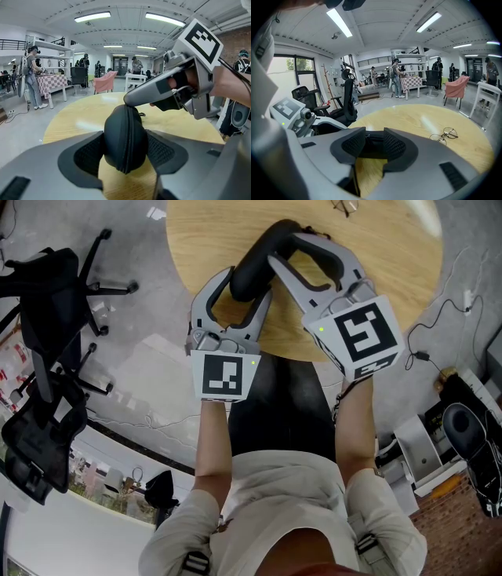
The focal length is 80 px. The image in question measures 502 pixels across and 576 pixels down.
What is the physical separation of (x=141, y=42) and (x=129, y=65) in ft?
5.751

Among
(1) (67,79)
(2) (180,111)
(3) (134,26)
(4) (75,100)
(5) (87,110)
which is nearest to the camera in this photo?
(5) (87,110)

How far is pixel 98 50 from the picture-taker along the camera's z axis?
4.635 m

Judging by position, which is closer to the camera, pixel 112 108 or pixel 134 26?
pixel 112 108

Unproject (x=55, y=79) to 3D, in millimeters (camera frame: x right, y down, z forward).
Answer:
(-1674, -462, 1412)

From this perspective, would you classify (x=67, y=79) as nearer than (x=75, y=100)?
No

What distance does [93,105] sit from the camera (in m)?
0.320

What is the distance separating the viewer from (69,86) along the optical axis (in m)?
3.009

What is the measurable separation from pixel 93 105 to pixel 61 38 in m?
8.223

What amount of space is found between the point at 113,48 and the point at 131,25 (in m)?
2.465

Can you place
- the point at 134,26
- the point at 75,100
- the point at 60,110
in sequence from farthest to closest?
the point at 134,26 → the point at 75,100 → the point at 60,110

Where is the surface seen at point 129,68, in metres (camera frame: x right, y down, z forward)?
(0.259, -2.271, 5.216)

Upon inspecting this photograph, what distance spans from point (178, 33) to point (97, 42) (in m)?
4.813

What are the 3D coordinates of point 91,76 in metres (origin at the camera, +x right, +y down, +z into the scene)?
(-1.798, -1.250, 3.798)

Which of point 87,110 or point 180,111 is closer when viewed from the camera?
point 87,110

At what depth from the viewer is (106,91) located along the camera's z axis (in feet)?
9.855

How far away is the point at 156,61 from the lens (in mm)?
5127

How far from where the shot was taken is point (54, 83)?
1411 mm

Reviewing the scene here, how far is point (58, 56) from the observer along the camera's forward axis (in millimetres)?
2074

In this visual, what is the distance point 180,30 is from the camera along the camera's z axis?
2.059 meters

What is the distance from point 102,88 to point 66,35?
342.2cm

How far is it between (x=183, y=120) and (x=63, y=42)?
8.329 metres

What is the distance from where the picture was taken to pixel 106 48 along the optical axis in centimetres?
457.8
